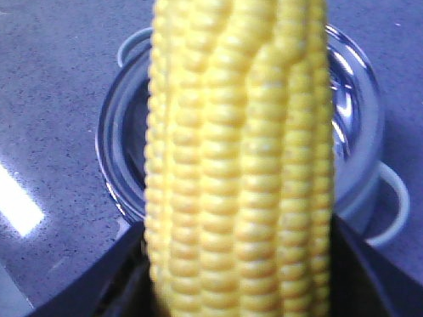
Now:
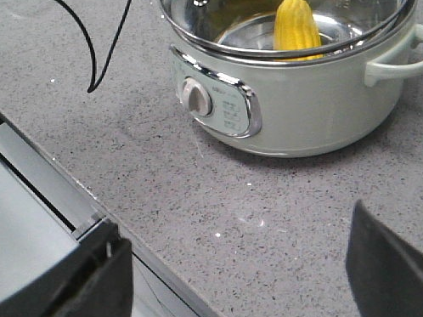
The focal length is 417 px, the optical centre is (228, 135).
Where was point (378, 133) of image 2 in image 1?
hidden
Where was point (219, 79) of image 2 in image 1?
hidden
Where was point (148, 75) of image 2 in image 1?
hidden
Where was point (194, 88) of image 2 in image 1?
hidden
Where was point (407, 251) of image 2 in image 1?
on the gripper
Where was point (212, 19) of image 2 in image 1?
hidden
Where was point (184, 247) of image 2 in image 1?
out of view
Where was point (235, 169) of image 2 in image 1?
hidden
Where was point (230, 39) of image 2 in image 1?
hidden
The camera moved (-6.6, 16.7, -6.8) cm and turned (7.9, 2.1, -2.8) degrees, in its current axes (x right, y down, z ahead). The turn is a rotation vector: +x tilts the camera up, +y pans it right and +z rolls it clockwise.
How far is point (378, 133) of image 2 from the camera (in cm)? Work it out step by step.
Same point in image 1: hidden, so can't triangulate
Depth ≈ 44.9 cm
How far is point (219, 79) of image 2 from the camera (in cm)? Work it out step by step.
Same point in image 1: hidden, so can't triangulate
Depth ≈ 35.9 cm
